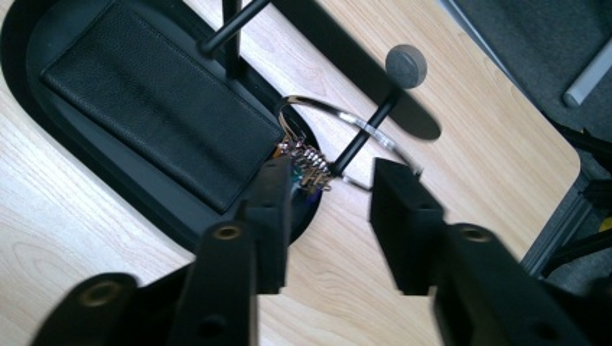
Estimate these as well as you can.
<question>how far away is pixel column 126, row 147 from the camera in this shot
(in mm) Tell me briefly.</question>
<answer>Approximately 282 millimetres.</answer>
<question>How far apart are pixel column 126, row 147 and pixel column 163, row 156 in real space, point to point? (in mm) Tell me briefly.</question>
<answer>Estimated: 34 millimetres.</answer>
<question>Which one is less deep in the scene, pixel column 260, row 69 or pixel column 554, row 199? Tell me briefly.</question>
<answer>That's pixel column 260, row 69.</answer>
